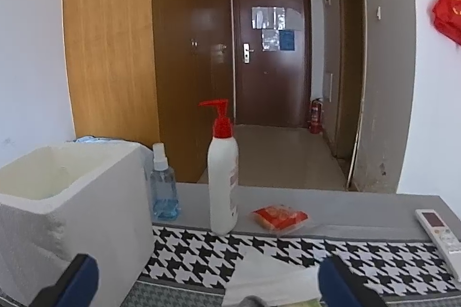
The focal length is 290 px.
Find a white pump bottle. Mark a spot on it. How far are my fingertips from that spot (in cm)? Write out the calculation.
Where the fingertips would meet: pixel (209, 256), depth ≈ 12.9 cm
White pump bottle: pixel (222, 181), depth ≈ 40.0 cm
Ahead = object depth - fingertip depth = 40.0 - 12.9 = 27.1 cm
Right of the fingertips ≈ 2.0 cm
Down from the fingertips ≈ -3.1 cm
Total distance = √(ahead² + right² + down²) = √(27.1² + 2.0² + (-3.1)²) = 27.3 cm
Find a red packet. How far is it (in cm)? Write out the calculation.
Location: (280, 215)
Edges: (254, 219), (307, 219)
Size in the image = 307 - 254 = 53 px
Actual size ≈ 8.5 cm
Distance = focal length · actual size / size in the image = 290 · 8.5 / 53 = 46.5 cm
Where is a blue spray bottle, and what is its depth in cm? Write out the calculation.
Location: (164, 191)
Edges: (161, 142), (166, 221)
Size in the image = √((166 - 161)² + (221 - 142)²) = 79 px
Actual size ≈ 13.5 cm
Distance = focal length · actual size / size in the image = 290 · 13.5 / 79 = 49.6 cm
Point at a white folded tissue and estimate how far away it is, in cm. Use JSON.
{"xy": [270, 277], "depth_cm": 29.7}
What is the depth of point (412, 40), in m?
0.95
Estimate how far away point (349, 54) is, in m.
2.26
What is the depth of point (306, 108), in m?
3.63
